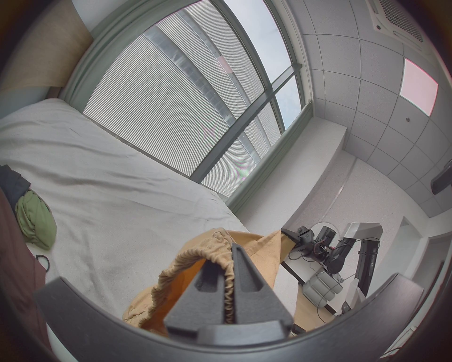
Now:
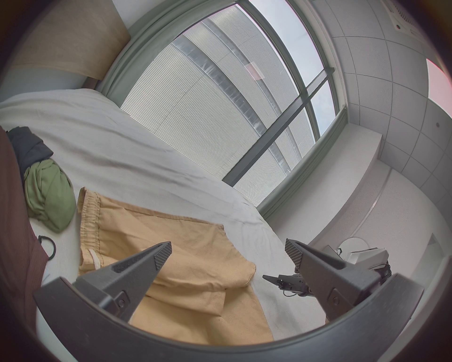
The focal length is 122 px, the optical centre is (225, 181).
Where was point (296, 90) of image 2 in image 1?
[261, 85]
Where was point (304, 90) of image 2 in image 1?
[269, 86]
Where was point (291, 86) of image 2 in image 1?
[258, 81]
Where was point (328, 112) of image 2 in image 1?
[294, 106]
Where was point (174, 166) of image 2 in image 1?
[136, 172]
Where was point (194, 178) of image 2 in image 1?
[157, 181]
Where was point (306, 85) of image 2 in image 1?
[272, 81]
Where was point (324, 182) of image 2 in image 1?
[289, 173]
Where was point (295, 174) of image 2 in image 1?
[261, 167]
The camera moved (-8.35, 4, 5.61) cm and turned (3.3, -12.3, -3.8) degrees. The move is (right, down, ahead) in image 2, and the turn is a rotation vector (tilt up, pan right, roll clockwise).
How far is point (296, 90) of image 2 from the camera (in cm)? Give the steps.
Same point in image 1: (261, 85)
Lens distortion: too large to triangulate
Depth ≈ 128.9 cm
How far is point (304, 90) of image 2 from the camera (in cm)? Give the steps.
Same point in image 1: (269, 86)
Lens distortion: too large to triangulate
Depth ≈ 127.6 cm
